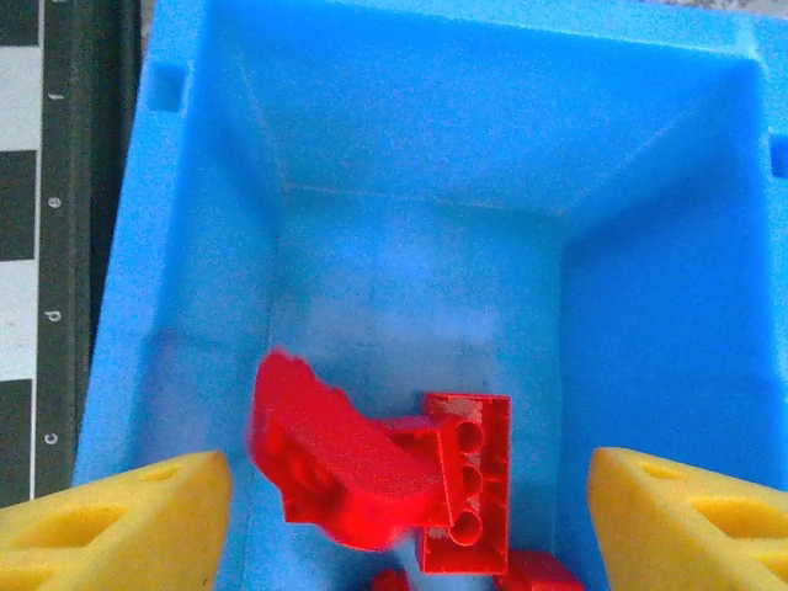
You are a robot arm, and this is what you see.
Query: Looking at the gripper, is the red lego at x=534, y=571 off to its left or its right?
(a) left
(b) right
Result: (b)
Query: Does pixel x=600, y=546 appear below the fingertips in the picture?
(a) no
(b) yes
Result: (b)
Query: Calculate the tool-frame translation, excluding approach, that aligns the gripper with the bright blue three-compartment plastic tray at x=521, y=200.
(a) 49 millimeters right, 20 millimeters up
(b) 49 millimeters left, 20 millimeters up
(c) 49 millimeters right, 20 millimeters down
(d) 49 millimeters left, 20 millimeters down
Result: (a)
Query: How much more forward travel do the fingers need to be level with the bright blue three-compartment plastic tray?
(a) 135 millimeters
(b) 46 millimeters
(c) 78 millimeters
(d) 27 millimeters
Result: (a)
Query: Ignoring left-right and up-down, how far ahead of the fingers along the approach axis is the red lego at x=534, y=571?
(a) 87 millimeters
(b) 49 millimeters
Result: (b)
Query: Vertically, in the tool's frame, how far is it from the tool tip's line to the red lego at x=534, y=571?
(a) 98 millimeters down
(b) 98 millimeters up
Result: (a)
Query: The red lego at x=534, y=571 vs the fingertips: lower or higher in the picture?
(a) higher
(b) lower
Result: (b)
